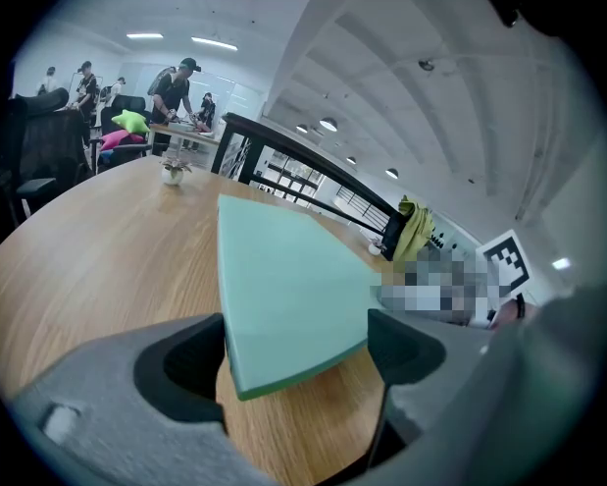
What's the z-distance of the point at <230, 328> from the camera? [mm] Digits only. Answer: 63
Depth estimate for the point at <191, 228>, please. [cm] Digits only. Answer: 24.5
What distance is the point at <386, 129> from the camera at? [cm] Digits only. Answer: 385.3
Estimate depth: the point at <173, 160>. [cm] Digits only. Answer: 27.3
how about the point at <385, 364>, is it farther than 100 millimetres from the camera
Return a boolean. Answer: false
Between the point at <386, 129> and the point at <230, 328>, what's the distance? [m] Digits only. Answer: 6.123
